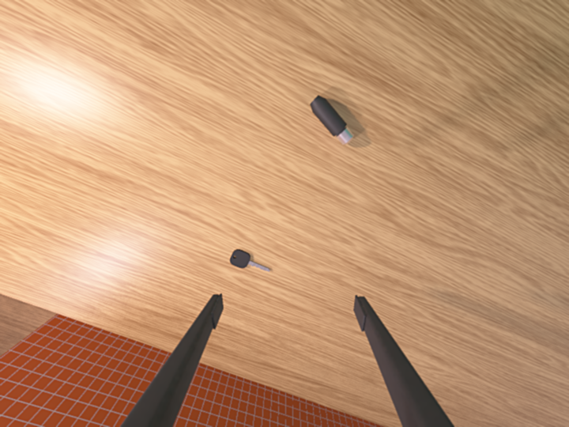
Q1. Distance, the key seen at [244, 260] to the plug seen at [331, 119]?
A1. ~18 cm.

Q2. I'd like the distance from the camera to the plug seen at [331, 119].
A2. ~19 cm.

Q3. Compute the depth of the spot at pixel [367, 203] in camera coordinates.
A3. ~24 cm.

Q4. Pick the farther one: the spot at pixel [50, 264] or the spot at pixel [263, 61].
A4. The spot at pixel [50, 264].

Q5. Say whether the spot at pixel [102, 415] sits closer to the lens than the key seen at [244, 260] does. Reply YES or NO.
A5. NO.

